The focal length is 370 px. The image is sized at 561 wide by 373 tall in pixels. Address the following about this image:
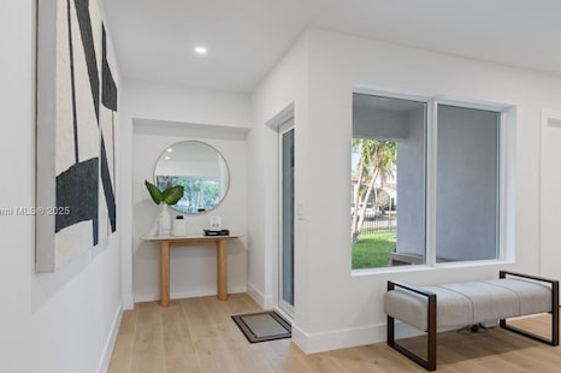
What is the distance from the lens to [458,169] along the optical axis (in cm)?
367

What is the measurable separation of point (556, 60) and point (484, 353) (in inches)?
115

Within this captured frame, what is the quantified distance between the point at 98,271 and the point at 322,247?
1602 millimetres

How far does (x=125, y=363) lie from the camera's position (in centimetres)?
269

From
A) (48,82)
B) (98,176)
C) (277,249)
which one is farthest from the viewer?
(277,249)

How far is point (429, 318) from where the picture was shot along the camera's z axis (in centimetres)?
252

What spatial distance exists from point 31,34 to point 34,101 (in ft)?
0.65

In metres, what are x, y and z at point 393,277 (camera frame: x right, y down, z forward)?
(1.00, 0.81, 3.15)

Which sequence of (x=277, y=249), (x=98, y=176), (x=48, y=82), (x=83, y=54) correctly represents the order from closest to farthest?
(x=48, y=82) → (x=83, y=54) → (x=98, y=176) → (x=277, y=249)

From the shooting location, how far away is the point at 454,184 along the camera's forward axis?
365 cm

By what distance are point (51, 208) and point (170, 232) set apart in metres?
3.48

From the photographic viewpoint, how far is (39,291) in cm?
118

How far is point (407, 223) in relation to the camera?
139 inches

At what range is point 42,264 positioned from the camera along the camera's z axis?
1140 millimetres

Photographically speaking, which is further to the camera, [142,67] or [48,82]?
[142,67]

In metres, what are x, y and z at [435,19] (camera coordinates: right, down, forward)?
(1.20, -1.28, 2.87)

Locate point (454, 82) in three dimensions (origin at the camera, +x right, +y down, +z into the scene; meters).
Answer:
(1.65, -0.98, 3.46)

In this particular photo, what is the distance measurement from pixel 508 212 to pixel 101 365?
384 centimetres

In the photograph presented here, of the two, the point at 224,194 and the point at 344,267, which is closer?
the point at 344,267

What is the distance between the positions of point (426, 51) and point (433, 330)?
95.8 inches

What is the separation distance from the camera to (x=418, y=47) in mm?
3328

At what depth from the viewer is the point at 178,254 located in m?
4.70

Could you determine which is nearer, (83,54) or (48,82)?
(48,82)
